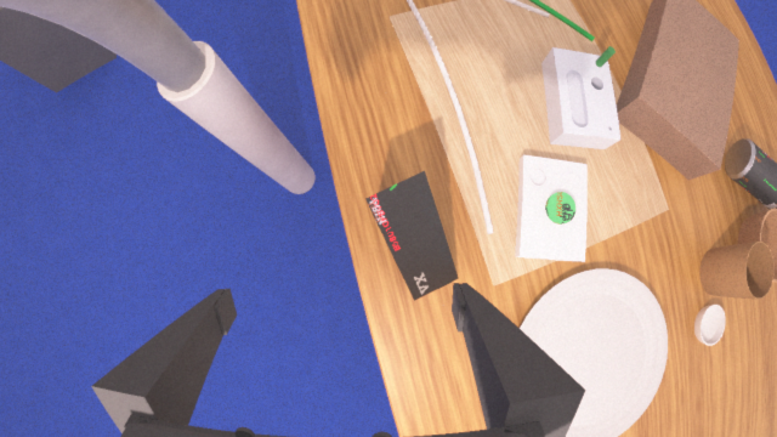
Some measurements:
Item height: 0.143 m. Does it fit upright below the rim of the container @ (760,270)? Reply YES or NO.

NO

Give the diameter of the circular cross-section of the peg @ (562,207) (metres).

0.035

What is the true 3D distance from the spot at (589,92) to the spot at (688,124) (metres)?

0.136

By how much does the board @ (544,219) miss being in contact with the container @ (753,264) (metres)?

0.203

